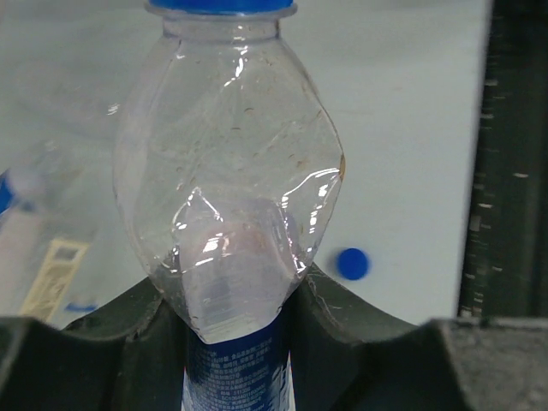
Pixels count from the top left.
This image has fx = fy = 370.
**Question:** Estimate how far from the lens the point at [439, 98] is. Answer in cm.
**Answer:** 36.5 cm

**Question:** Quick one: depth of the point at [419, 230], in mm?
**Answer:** 346 mm

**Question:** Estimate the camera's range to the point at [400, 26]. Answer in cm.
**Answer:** 39.0 cm

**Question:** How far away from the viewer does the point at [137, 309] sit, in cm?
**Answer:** 8.1 cm

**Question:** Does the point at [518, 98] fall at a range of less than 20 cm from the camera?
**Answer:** No

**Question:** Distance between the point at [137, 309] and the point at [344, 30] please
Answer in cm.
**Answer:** 40.4 cm

